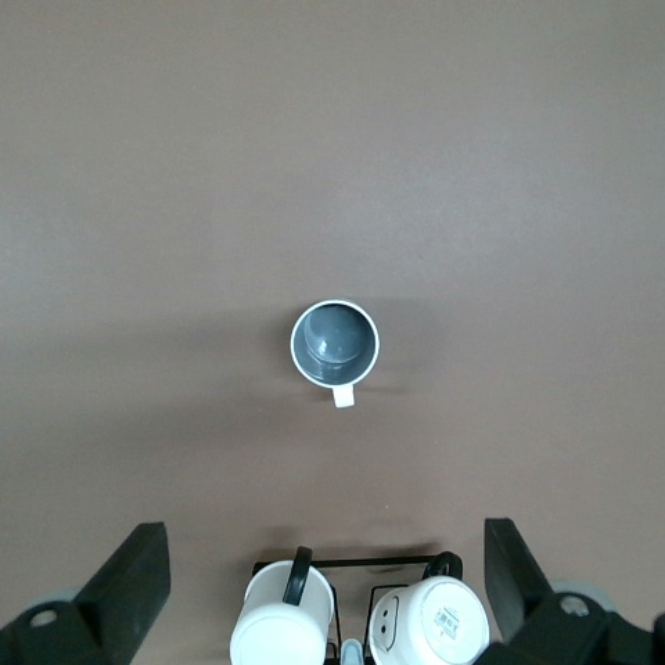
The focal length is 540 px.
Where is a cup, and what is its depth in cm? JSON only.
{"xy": [335, 340], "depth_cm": 59.8}
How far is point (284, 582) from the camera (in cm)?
54.0
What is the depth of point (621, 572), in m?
0.648
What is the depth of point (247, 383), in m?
0.606
